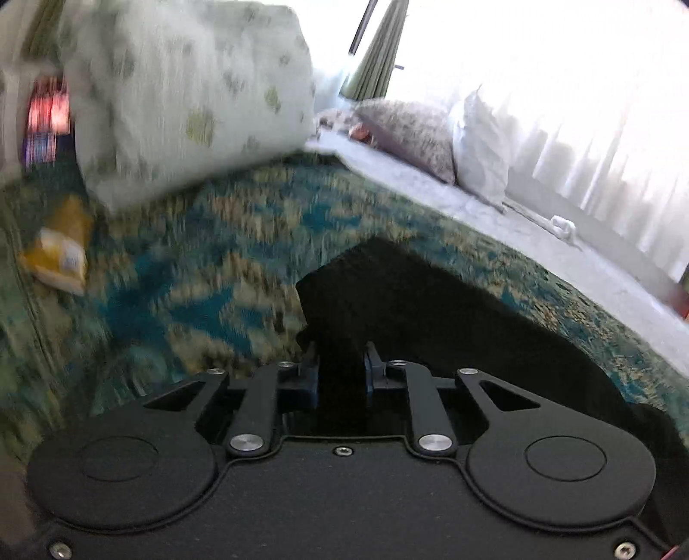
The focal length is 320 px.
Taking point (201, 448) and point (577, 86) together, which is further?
point (577, 86)

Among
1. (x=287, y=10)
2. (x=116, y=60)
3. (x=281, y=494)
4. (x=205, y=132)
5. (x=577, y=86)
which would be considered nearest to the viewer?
(x=281, y=494)

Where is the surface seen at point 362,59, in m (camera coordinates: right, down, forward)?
(0.099, -1.055, 1.358)

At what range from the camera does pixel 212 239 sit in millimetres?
246

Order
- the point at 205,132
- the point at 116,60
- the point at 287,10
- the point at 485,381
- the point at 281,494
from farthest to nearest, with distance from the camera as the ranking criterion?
the point at 287,10 > the point at 205,132 > the point at 116,60 > the point at 485,381 > the point at 281,494

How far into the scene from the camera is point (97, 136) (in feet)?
0.737

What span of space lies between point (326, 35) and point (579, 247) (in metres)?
1.494

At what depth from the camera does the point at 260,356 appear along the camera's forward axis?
0.167 metres

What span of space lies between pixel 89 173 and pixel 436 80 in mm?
1626

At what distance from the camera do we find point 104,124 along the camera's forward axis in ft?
0.736

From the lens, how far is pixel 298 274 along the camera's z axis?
0.249 meters

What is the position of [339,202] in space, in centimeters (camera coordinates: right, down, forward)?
(-0.5, -9.0, 41.9)

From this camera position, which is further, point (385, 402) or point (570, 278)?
point (570, 278)

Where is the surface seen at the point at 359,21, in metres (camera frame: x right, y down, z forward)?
(0.089, -1.359, 1.369)

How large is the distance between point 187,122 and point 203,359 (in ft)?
0.773

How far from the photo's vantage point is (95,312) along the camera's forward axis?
0.118 meters

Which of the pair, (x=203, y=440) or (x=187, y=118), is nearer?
(x=203, y=440)

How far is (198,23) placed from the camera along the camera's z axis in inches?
12.11

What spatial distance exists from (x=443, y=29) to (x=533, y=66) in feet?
1.640

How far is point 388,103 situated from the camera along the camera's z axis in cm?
97.7

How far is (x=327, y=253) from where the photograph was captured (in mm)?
292

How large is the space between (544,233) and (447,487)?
1.084m

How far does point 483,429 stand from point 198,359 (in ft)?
0.451
